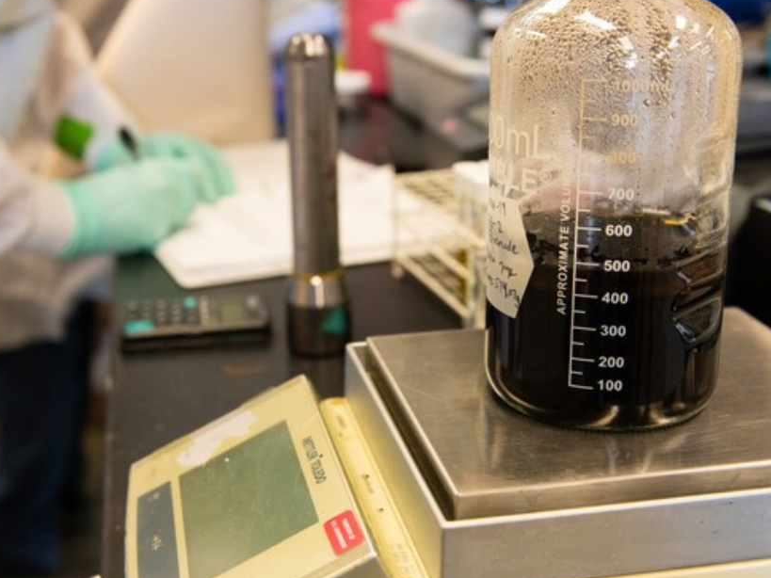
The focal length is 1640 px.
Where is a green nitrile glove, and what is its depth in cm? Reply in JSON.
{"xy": [131, 205], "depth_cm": 122.1}
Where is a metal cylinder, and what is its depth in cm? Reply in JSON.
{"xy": [313, 201], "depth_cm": 98.0}
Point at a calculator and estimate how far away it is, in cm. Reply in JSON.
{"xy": [195, 321], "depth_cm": 105.3}
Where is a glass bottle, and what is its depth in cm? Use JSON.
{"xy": [613, 179], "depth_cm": 74.3}
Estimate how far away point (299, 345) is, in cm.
101.2
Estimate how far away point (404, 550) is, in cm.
73.1
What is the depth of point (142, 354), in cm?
103.3
